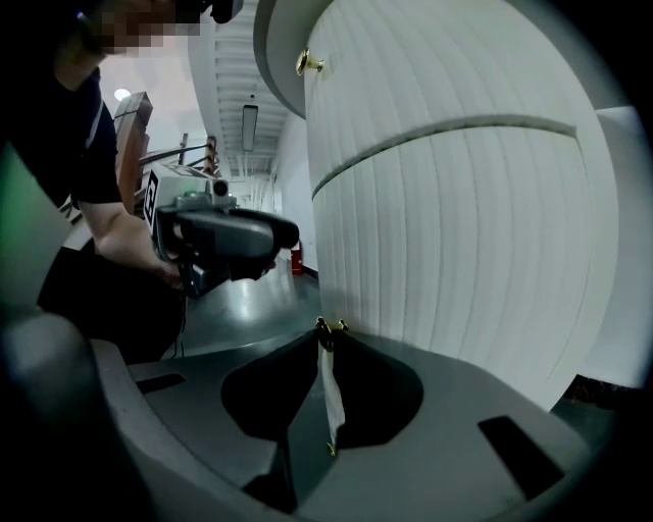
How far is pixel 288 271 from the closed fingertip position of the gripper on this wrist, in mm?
1985

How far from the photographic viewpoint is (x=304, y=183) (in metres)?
1.604

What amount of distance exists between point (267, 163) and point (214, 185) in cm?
425.8

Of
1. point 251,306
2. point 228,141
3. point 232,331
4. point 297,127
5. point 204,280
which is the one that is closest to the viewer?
point 204,280

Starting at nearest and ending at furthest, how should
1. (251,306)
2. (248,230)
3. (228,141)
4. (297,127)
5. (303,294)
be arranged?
(248,230)
(251,306)
(303,294)
(297,127)
(228,141)

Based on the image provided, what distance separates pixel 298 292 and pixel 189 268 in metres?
1.247

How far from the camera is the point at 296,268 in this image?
6.227ft

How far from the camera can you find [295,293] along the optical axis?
1316 mm

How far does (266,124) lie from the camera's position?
7.223 feet

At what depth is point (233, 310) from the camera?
3.291 ft

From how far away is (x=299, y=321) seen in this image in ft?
2.913

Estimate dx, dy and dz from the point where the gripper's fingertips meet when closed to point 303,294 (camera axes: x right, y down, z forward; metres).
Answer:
(-0.202, 0.248, 1.192)

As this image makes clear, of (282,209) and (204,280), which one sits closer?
(204,280)

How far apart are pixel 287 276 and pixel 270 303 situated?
0.685 metres

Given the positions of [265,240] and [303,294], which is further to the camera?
[303,294]

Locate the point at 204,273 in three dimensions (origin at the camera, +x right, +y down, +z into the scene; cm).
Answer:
(-13.2, 1.5, 13.9)

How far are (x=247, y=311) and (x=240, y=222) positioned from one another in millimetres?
1110

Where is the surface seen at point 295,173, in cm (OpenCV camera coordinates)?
(-43.2, -114.1, 187.8)

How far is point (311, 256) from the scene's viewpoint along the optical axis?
1660mm

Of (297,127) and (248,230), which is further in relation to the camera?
(297,127)

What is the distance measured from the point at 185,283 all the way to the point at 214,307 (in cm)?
120.6

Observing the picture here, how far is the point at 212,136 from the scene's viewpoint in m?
1.870

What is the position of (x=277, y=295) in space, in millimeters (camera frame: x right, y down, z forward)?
(-439, 311, 1277)

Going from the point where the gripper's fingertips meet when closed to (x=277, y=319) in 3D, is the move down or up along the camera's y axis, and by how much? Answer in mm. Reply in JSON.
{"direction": "down", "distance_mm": 328}

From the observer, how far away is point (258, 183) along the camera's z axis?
411.6 centimetres

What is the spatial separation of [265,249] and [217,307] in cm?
128.9
